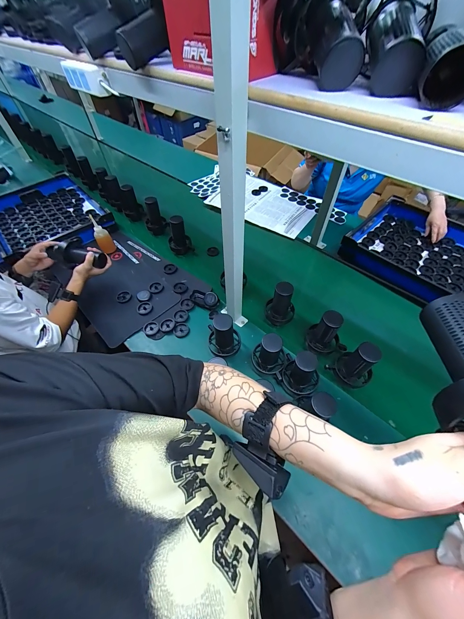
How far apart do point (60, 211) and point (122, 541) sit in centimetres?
157.3

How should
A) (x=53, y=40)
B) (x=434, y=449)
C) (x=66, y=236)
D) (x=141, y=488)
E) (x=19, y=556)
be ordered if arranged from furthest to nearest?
(x=66, y=236), (x=53, y=40), (x=141, y=488), (x=434, y=449), (x=19, y=556)

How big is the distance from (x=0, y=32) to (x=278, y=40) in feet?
3.688

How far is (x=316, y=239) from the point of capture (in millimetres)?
1052

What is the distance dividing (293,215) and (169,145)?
1.445 meters

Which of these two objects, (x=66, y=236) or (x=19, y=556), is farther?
(x=66, y=236)

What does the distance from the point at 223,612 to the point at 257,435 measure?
0.124 metres

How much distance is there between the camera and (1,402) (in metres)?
0.176

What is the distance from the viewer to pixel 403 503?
173mm

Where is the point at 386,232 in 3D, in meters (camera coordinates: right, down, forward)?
(0.720, -0.360, 1.093)

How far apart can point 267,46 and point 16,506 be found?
0.612 meters

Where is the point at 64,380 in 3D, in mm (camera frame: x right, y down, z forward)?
(-154, 65, 216)

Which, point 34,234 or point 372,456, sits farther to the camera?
point 34,234

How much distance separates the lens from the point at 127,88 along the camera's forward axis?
1.759 ft

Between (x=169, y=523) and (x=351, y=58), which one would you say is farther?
(x=351, y=58)

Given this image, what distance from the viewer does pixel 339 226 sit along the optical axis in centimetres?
116.2

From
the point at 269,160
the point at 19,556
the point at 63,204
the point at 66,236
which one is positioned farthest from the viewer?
the point at 269,160

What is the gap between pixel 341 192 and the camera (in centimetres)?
121.1

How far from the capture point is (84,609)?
5.12 inches

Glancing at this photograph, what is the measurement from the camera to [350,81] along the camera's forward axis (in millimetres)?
324

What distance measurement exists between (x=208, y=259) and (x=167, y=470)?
91.2 cm

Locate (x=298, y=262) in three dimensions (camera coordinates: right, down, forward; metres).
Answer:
(0.324, -0.231, 1.146)

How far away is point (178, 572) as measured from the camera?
0.587 feet
